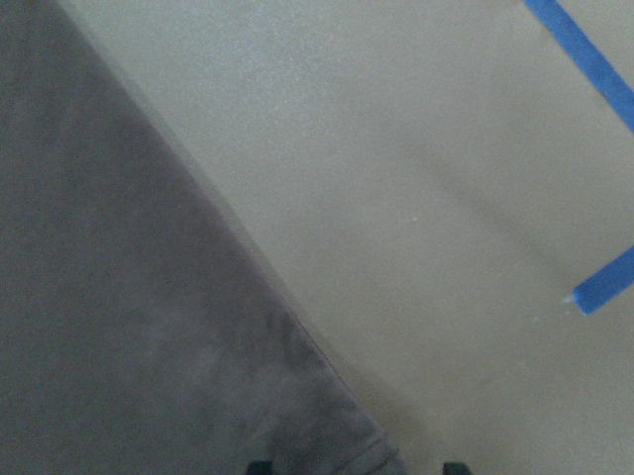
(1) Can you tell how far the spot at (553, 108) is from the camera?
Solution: Depth: 17.0 centimeters.
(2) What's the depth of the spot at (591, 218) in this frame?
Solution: Approximately 16.3 centimeters.
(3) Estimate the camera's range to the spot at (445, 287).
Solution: About 16.3 centimeters from the camera.
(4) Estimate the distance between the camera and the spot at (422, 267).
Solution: Roughly 16.4 centimeters from the viewpoint.
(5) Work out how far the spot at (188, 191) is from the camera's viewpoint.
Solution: Its depth is about 17.2 centimeters.
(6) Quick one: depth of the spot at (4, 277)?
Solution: Depth: 16.9 centimeters.
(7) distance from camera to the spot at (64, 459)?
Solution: 16.1 centimeters, roughly.
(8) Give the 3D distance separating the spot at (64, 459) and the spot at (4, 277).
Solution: Roughly 7.0 centimeters in a straight line.
